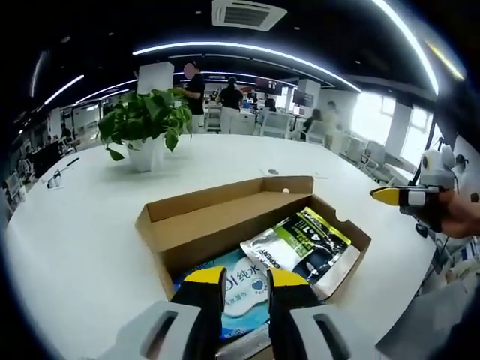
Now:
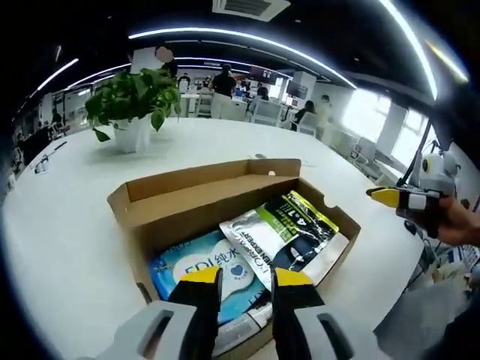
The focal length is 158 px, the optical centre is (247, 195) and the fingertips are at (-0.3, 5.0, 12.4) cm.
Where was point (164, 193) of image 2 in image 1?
[184, 214]
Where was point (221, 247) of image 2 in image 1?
[243, 264]
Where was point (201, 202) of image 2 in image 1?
[223, 224]
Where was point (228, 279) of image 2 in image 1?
[249, 293]
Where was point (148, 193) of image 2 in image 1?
[168, 214]
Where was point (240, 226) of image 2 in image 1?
[259, 244]
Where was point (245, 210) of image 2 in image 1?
[263, 229]
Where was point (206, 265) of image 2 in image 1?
[230, 281]
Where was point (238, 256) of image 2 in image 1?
[258, 272]
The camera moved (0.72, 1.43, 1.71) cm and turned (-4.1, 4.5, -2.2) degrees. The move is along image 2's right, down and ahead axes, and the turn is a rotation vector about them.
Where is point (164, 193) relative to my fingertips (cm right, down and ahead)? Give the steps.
In image 1: (184, 214)
Lens distortion: small
Without the rotation = (184, 214) rotated by (4.1, -4.5, 2.2) degrees = (169, 200)
Shift in y = 200 - 193 = 7 px, too small to triangulate
Estimated depth: about 28.1 cm
Right of the camera: about -16.3 cm
Down from the camera: about -0.4 cm
Offset = (right, down, depth) - fingertips = (-16.3, -0.4, 28.1) - (-0.3, 5.0, 12.4) = (-16.0, -5.4, 15.7) cm
Between the fingers? no
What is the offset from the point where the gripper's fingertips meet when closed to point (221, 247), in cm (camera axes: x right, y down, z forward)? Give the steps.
In image 1: (243, 264)
Lens distortion: small
Without the rotation = (243, 264) rotated by (4.1, -4.5, 2.2) degrees = (228, 251)
Shift in x = 228 - 221 = 7 px, too small to triangulate
Estimated depth: about 20.1 cm
Right of the camera: about -3.4 cm
Down from the camera: about 6.8 cm
Offset = (right, down, depth) - fingertips = (-3.4, 6.8, 20.1) - (-0.3, 5.0, 12.4) = (-3.1, 1.8, 7.7) cm
Between the fingers? no
